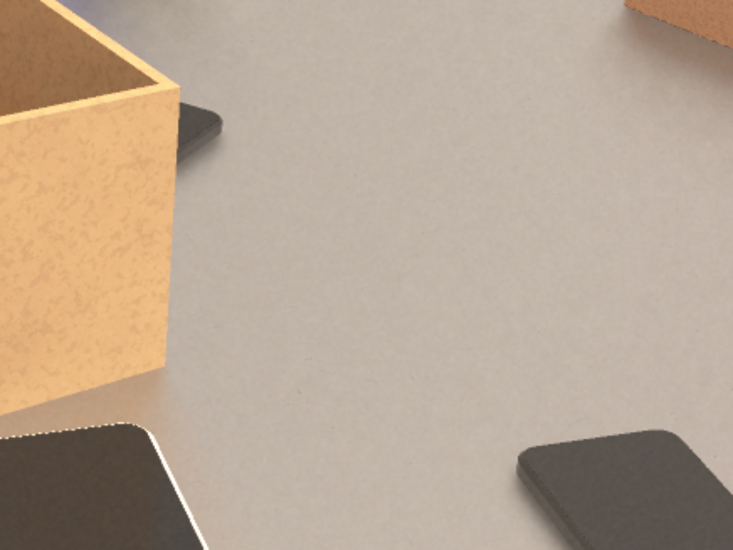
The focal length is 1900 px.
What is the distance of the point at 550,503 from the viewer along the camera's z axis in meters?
0.68

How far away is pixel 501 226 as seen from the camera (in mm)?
876

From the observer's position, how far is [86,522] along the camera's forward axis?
0.64 m

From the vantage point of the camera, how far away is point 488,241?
862 millimetres

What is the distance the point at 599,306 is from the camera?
820mm

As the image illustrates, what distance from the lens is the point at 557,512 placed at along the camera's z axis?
67.5 centimetres
